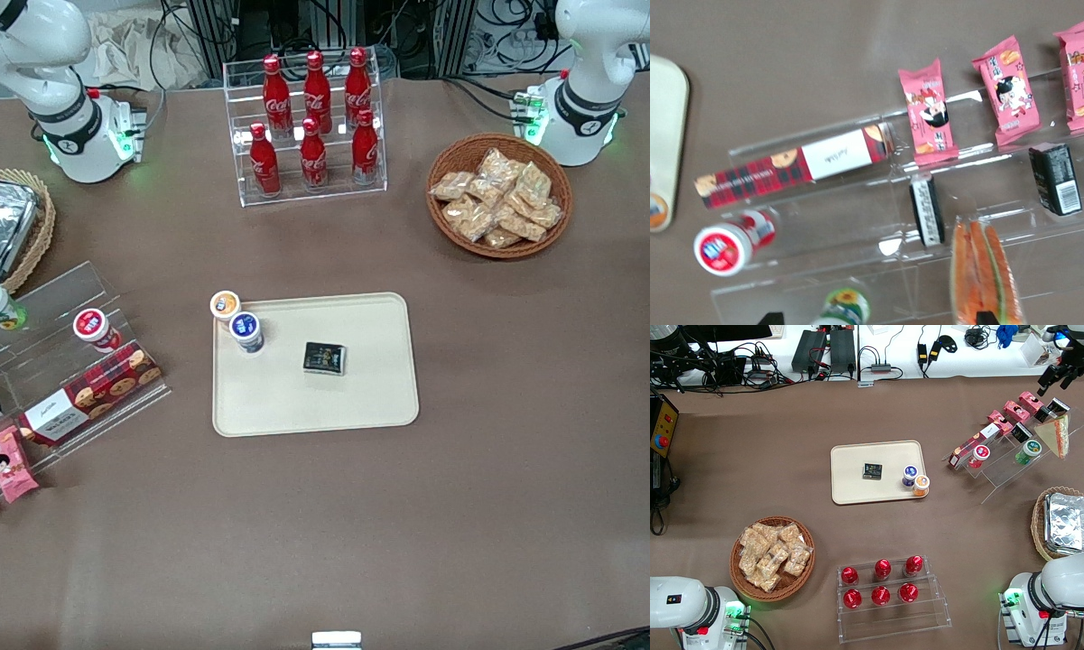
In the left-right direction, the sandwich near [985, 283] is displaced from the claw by 7.8 cm to the right.
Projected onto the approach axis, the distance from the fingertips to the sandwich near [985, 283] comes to 12.0 cm.
